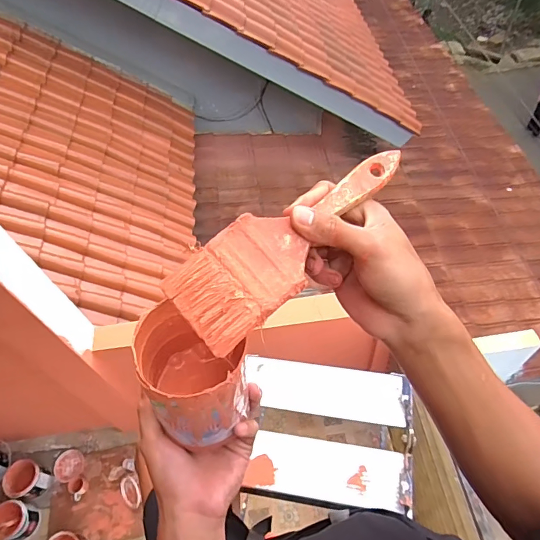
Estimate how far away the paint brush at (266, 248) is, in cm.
29.8
